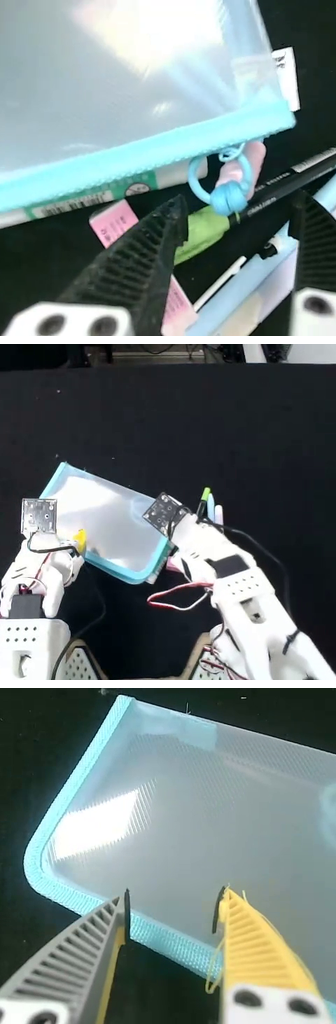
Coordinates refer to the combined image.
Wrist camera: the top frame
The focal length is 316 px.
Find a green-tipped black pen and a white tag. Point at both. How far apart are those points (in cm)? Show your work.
Green-tipped black pen: pixel (302, 170), depth ~ 15.2 cm
White tag: pixel (286, 68), depth ~ 16.3 cm
Difference across the image ~ 5.2 cm
Depth difference = 16.3 - 15.2 = 1.1 cm
Distance = sqrt(difference across the image**2 + depth difference**2) = sqrt(5.2**2 + 1.1**2) = 5.3 cm
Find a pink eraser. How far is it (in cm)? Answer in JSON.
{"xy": [113, 224], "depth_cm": 12.3}
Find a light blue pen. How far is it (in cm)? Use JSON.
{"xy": [330, 192], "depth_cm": 16.2}
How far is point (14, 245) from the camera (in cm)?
12.9
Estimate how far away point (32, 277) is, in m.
0.130
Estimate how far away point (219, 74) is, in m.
0.152
